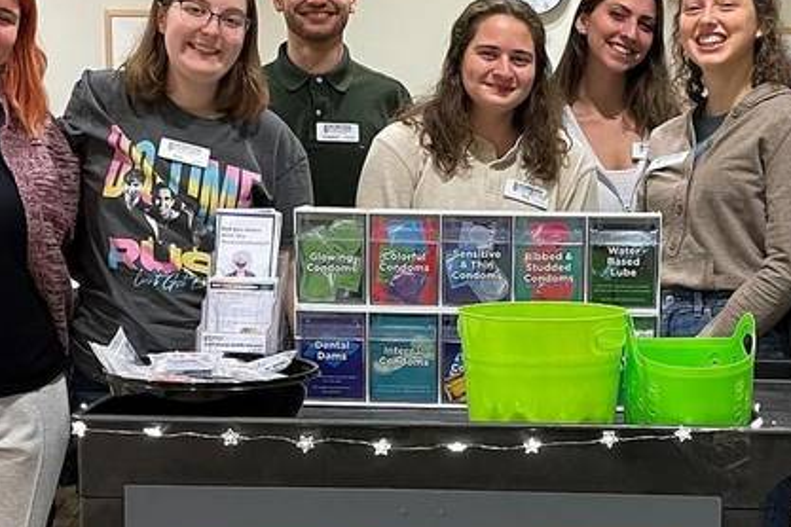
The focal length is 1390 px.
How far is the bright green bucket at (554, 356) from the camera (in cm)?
179.8
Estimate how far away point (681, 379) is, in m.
1.802
